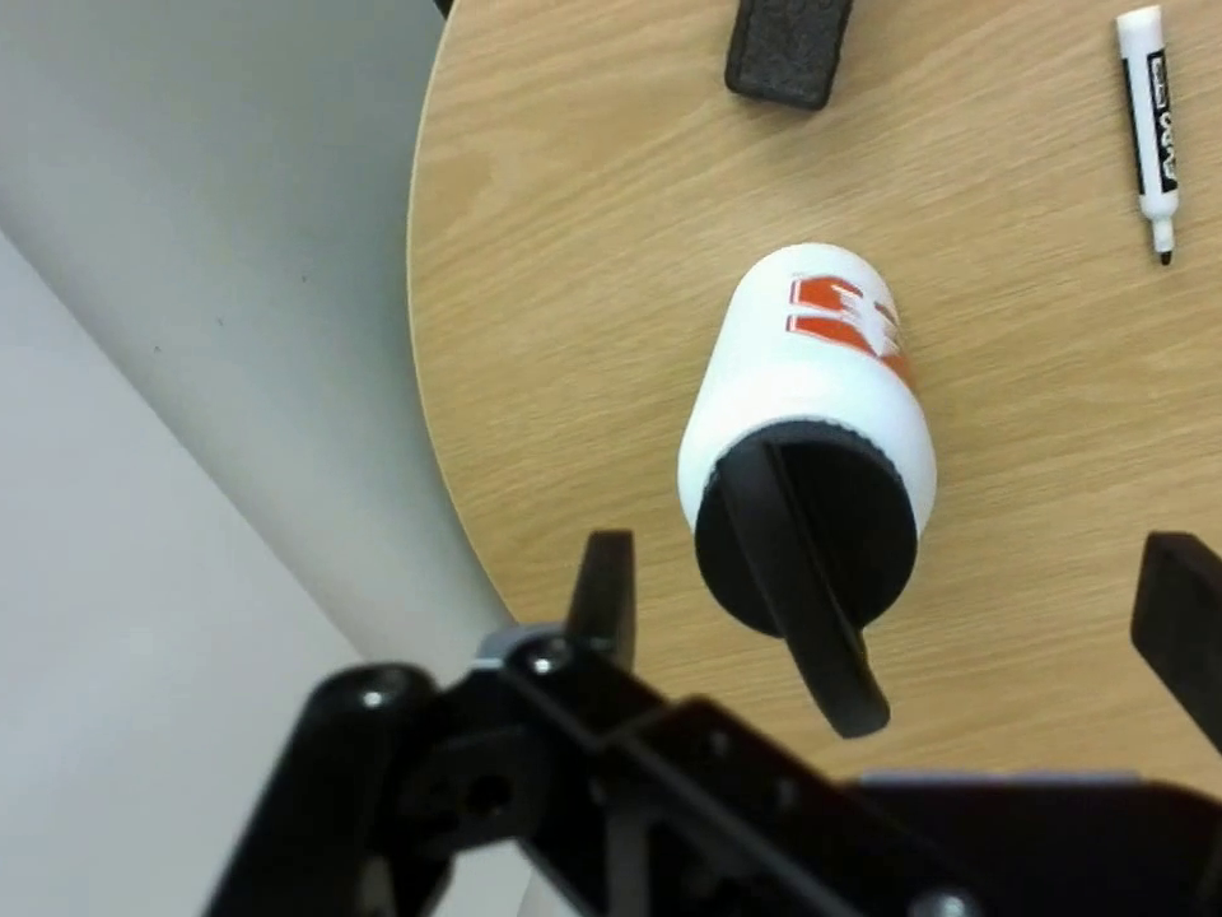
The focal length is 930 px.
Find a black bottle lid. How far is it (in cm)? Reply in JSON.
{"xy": [805, 520], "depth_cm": 25.4}
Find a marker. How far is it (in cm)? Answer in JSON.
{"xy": [1155, 189], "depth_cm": 44.0}
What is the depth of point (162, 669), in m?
0.397
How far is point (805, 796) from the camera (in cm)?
8.5
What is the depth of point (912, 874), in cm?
7.3
